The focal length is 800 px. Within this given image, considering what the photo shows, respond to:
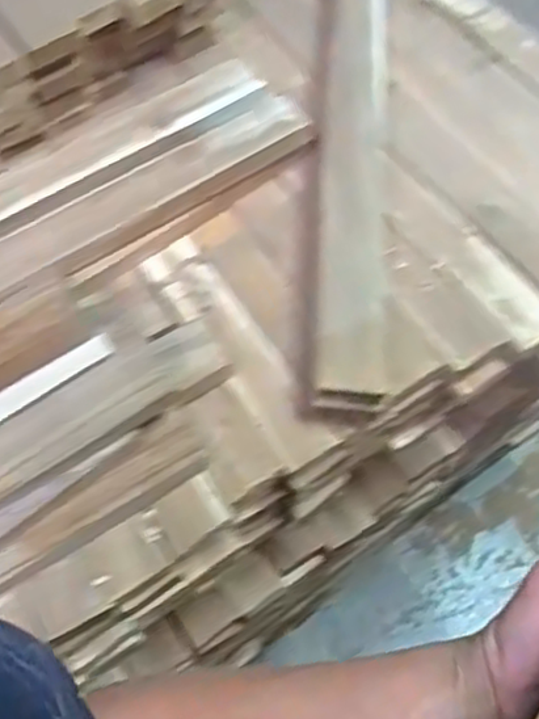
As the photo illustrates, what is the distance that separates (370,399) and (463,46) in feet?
1.52

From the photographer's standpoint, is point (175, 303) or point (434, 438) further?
point (434, 438)

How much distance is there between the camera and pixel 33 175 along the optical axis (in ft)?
2.50

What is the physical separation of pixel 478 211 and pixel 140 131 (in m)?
0.34

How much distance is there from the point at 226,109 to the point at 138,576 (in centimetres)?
44.5

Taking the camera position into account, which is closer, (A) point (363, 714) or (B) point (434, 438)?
(A) point (363, 714)

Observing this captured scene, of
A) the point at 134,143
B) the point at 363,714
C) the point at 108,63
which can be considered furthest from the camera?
the point at 108,63

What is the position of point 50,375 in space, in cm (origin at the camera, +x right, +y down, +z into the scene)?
(-16.8, 1.2, 61.2)

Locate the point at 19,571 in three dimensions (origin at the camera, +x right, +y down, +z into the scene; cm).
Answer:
(-18.9, 15.9, 61.3)

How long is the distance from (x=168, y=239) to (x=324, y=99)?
8.50 inches

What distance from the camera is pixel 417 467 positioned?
2.982 feet

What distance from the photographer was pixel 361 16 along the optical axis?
82.1 cm

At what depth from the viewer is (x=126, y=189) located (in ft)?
2.46

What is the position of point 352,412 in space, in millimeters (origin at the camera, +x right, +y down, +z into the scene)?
(68, 43, 667)

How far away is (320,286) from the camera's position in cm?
69.4

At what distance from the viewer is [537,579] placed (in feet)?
1.45

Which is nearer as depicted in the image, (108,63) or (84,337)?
(84,337)

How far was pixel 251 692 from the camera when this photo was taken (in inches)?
16.57

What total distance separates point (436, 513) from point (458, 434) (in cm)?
62.6

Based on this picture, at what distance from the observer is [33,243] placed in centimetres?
70.5

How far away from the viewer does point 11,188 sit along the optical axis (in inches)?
29.63

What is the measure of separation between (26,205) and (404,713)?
1.780 feet

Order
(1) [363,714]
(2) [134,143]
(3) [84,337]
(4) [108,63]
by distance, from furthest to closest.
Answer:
1. (4) [108,63]
2. (2) [134,143]
3. (3) [84,337]
4. (1) [363,714]
